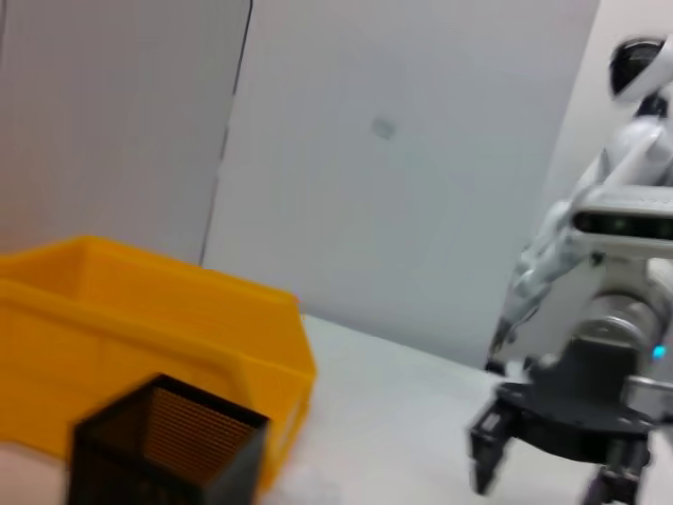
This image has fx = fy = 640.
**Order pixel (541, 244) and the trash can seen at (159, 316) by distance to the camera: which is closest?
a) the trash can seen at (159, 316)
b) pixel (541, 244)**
a

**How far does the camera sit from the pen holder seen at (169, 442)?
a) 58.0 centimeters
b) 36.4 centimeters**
b

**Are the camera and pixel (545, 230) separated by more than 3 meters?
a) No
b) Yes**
a

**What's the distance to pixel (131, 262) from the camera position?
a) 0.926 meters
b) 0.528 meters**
b

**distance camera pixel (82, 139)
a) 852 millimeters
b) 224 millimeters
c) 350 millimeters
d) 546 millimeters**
d

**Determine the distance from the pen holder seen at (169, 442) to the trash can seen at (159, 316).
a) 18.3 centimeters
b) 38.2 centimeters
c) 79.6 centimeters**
a

